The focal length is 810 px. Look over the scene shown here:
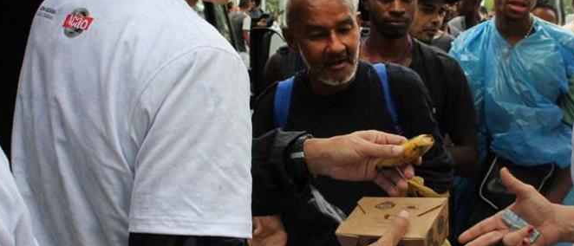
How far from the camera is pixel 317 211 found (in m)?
2.70

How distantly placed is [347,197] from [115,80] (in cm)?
145

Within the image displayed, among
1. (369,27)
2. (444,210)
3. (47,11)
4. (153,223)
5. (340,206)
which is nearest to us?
(153,223)

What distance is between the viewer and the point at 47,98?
1630 millimetres

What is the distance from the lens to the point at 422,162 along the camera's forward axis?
2.80 metres

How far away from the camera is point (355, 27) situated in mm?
3048

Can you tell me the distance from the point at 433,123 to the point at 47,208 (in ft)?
5.42

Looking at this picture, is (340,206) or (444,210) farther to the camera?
(340,206)

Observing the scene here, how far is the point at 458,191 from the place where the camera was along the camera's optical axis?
12.3 feet

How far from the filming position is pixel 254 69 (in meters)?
6.51

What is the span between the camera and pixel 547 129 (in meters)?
3.75

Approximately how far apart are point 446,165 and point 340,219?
1.48 feet

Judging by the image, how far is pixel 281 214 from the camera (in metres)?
2.78

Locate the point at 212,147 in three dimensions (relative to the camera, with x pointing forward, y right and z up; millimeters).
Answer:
(1449, -129, -43)

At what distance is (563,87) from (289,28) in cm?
146

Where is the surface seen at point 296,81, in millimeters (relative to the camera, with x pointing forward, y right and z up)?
(3041, 35, 154)

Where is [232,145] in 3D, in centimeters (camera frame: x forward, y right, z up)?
(148, -10, -4)

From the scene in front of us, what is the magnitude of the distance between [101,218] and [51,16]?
435 mm

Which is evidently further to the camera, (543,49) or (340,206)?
(543,49)

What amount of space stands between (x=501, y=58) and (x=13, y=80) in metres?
2.68

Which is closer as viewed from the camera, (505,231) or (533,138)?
(505,231)

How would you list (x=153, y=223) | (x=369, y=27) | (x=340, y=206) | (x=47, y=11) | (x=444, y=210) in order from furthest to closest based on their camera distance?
(x=369, y=27)
(x=340, y=206)
(x=444, y=210)
(x=47, y=11)
(x=153, y=223)

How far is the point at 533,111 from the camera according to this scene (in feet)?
12.2
